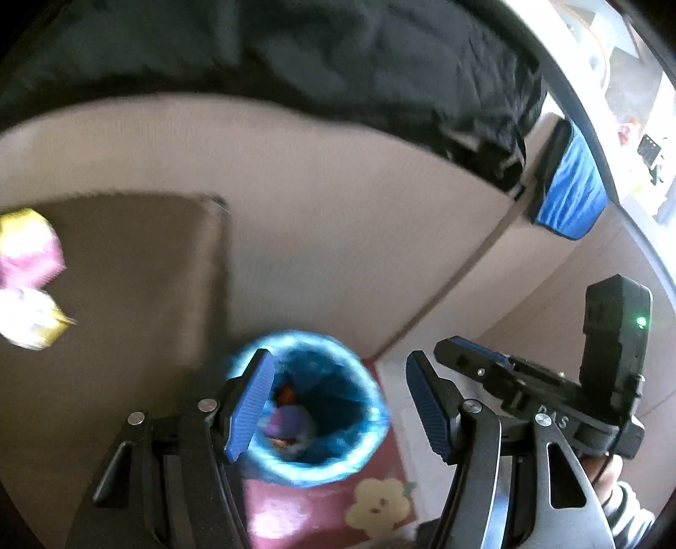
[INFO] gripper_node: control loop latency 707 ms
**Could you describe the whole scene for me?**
Seen past a pair of black gripper fingers with blue pads, a bin with a shiny blue liner sits on a red mat with a pale flower design. On the left, crumpled pink, yellow and white pieces rest on a brown surface, and black fabric hangs across the top. On the right, a hand is partly visible near another black device with a green light.

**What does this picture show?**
It shows a black gripper above a blue-lined bin on a red floral mat, with crumpled wrapper-like pieces on a brown surface to the left.

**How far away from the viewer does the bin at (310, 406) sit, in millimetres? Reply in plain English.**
The range from the camera to the bin at (310, 406) is 482 mm.

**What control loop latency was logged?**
The logged control loop latency was 707 ms.

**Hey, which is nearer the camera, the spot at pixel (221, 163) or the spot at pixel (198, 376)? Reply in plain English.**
Between the spot at pixel (221, 163) and the spot at pixel (198, 376), the one closer to the camera is the spot at pixel (198, 376).

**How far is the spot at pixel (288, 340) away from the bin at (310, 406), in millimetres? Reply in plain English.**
Measured in 3D, the distance from the spot at pixel (288, 340) to the bin at (310, 406) is 181 mm.

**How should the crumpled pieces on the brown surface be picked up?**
Pinch them lightly between the fingers.

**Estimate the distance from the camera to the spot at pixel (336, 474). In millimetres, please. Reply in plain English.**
Looking through the camera, the spot at pixel (336, 474) is about 288 mm away.

